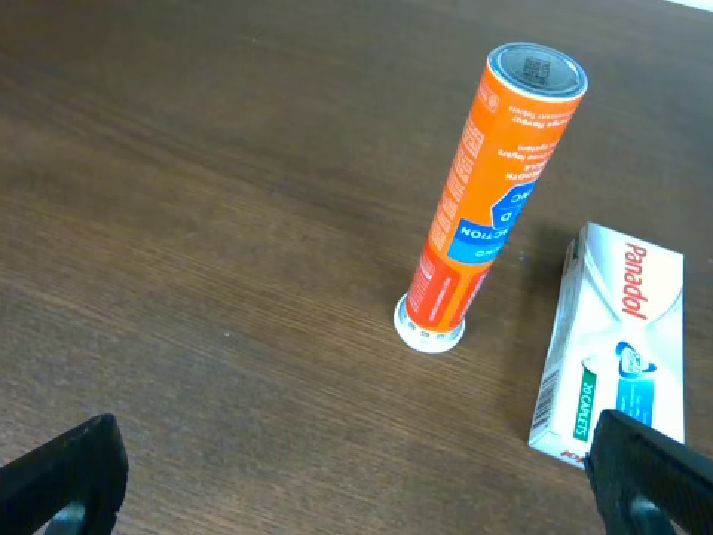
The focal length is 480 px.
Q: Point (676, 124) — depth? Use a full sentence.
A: Point (676, 124) lies at roughly 36.3 centimetres from the camera.
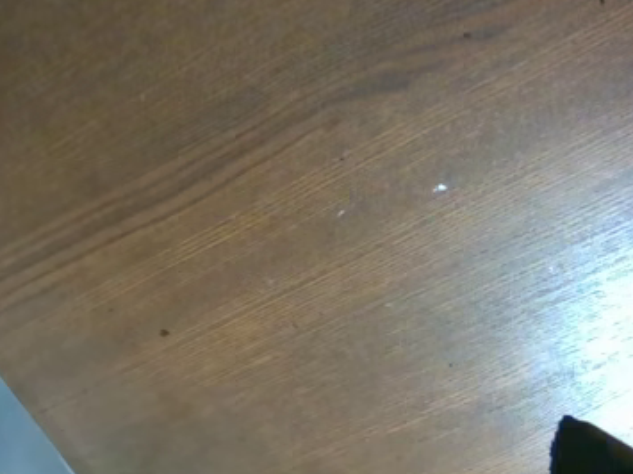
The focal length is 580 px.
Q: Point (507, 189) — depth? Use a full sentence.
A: Point (507, 189) lies at roughly 34.1 centimetres from the camera.
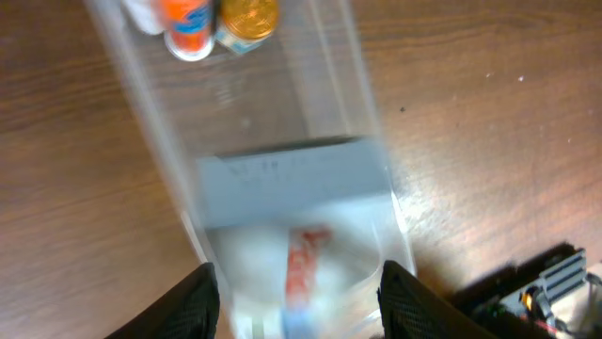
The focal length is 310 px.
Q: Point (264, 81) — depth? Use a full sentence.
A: Point (264, 81) lies at roughly 27.2 centimetres from the camera.
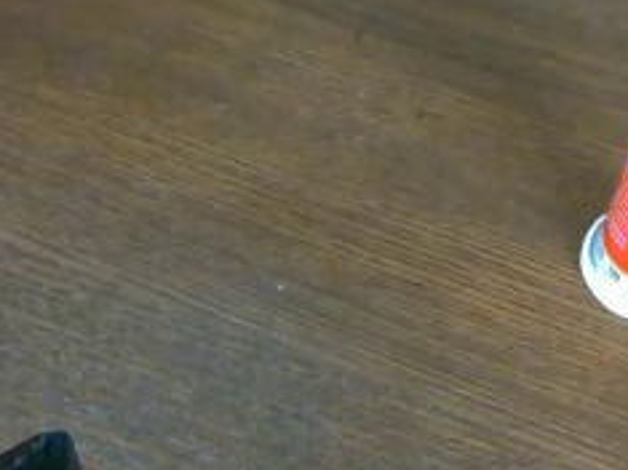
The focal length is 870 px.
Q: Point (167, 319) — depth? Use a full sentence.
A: Point (167, 319) lies at roughly 23.4 centimetres from the camera.
